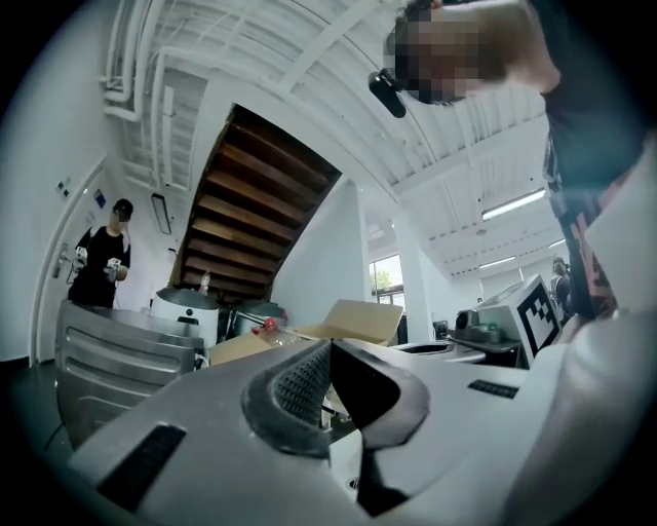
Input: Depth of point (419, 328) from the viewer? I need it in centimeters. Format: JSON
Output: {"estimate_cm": 146.4}
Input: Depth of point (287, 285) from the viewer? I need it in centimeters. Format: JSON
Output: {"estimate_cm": 205.5}
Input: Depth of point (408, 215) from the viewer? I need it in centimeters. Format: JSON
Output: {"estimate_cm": 197.3}
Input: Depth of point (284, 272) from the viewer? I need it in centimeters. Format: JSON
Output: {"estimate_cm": 221.0}
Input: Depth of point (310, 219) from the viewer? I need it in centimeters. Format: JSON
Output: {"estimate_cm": 182.6}
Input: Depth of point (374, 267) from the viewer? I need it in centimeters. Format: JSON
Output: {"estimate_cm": 442.8}
